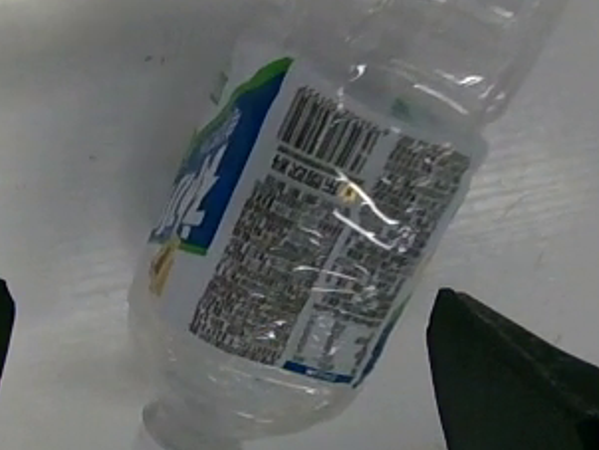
**Could you tell me how far apart the point at (262,52) and the point at (344,167) really are?**
3.5 cm

**Estimate the distance between the camera and the point at (344,167).**
17.7 cm

**How far off is the point at (119,159) from whoever took this picture?**
22.8 cm

**Does the point at (550,219) fall at a range of less than 13 cm from the camera? (yes/no)**
no

**Tell me the distance between the camera and the point at (393,391).**
28.1 cm

**distance from camera to the point at (116,258)?**
23.9 cm

**Which object, the point at (488,248) or the point at (262,52), has more distance to the camera?**
the point at (488,248)

**Estimate the true distance between the point at (119,159) and the point at (116,258).**
3.2 cm

